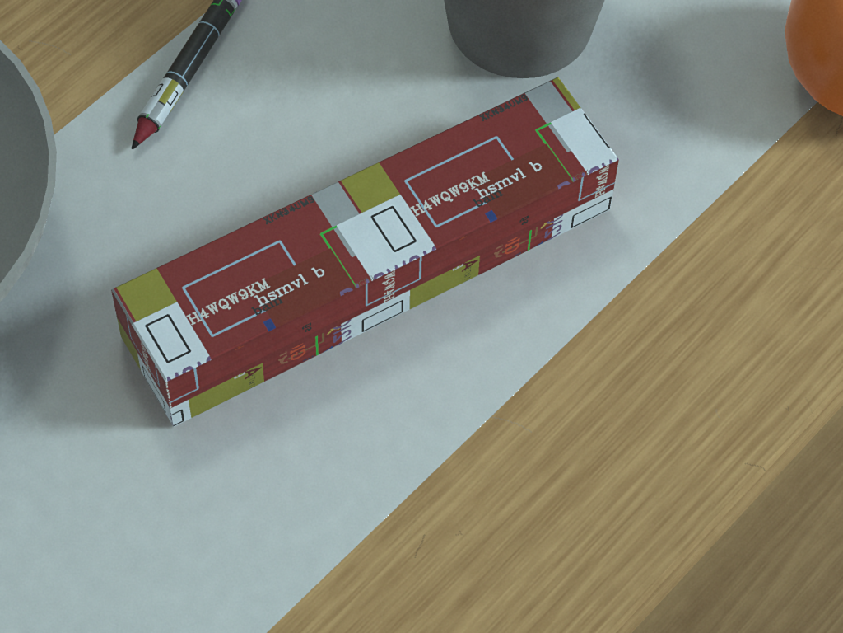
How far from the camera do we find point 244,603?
82.9 cm

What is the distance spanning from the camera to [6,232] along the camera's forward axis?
0.885 metres

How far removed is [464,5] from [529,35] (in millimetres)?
30

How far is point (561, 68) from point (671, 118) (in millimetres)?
52

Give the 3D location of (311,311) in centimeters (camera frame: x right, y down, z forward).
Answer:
(-4.2, -0.2, 84.7)

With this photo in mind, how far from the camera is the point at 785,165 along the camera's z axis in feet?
3.046

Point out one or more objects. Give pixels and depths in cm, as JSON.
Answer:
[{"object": "box", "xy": [364, 250], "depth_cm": 85.8}]

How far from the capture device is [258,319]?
84.2cm

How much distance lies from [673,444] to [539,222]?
0.342 ft

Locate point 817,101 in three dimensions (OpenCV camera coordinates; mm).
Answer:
(169, -91, 944)

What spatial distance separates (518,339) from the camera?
0.886 meters

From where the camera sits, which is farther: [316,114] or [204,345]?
[316,114]

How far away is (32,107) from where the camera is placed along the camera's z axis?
88.2 cm

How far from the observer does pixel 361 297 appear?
859mm

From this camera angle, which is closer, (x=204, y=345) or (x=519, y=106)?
(x=204, y=345)

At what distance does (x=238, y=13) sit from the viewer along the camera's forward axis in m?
0.961

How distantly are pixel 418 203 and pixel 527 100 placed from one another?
0.217 ft
